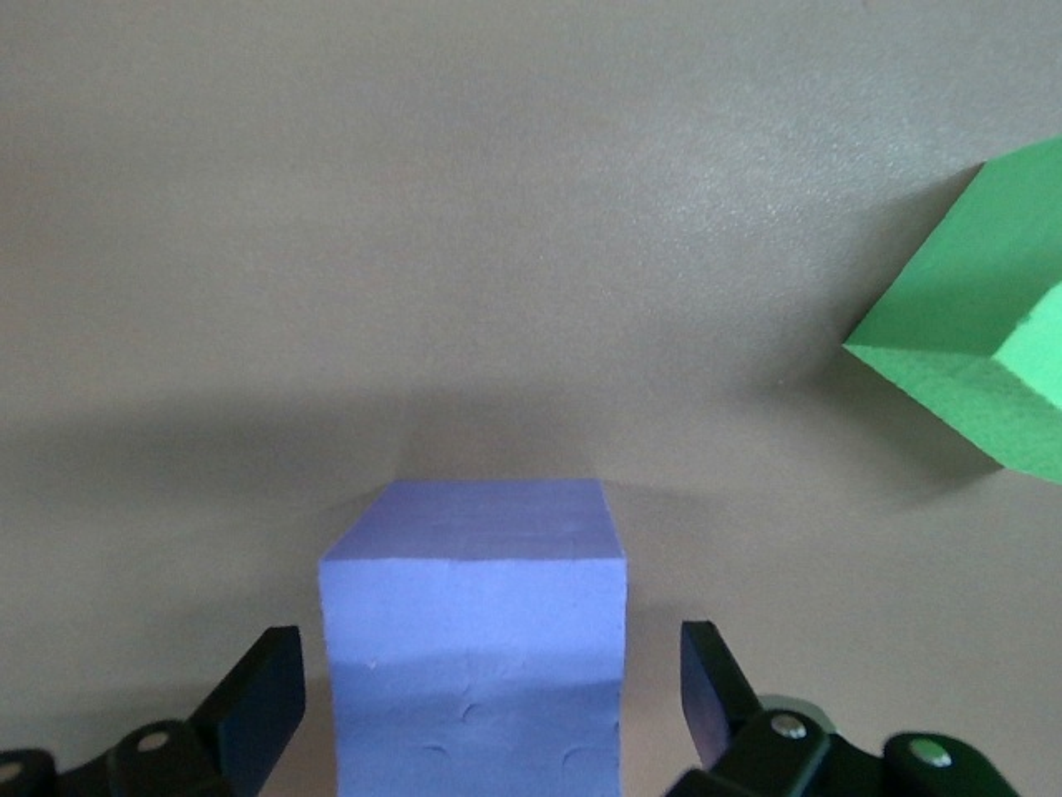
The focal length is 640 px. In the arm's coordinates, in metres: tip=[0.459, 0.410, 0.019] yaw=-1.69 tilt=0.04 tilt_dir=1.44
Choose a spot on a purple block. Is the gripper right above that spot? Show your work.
Purple block: pixel (473, 596)
Spot straight below the gripper: (492, 634)
Gap right in the picture ≈ 0.002 m
Gap up in the picture ≈ 0.027 m
Picture right, in the arm's axes = (cos(yaw), sin(yaw)) = (cos(-1.69), sin(-1.69)) = (-0.119, -0.993)
Picture up, in the arm's axes = (-sin(yaw), cos(yaw)) = (0.993, -0.119)
Move = gap right × picture right + gap up × picture up = 0.002 × (-0.119, -0.993) + 0.027 × (0.993, -0.119) = (0.027, -0.005) m
Goal = tip + move = (0.459, 0.410) + (0.027, -0.005) = (0.486, 0.405) m
Distance to move = √(0.027² + (-0.005)²) = 0.027 m
Lined up (within 0.02 m)? 0.027 ≥ 0.02, so no
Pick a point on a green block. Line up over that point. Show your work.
Green block: pixel (964, 331)
Spot straight below the gripper: (492, 634)
Gap right in the picture ≈ 0.101 m
Gap up in the picture ≈ 0.076 m
Picture right, in the arm's axes = (cos(yaw), sin(yaw)) = (cos(-1.69), sin(-1.69)) = (-0.119, -0.993)
Picture up, in the arm's axes = (-sin(yaw), cos(yaw)) = (0.993, -0.119)
Move = gap right × picture right + gap up × picture up = 0.101 × (-0.119, -0.993) + 0.076 × (0.993, -0.119) = (0.063, -0.109) m
Goal = tip + move = (0.459, 0.410) + (0.063, -0.109) = (0.522, 0.301) m
Distance to move = √(0.063² + (-0.109)²) = 0.126 m
Lined up to begin with (within 0.02 m)? 0.126 ≥ 0.02, so no
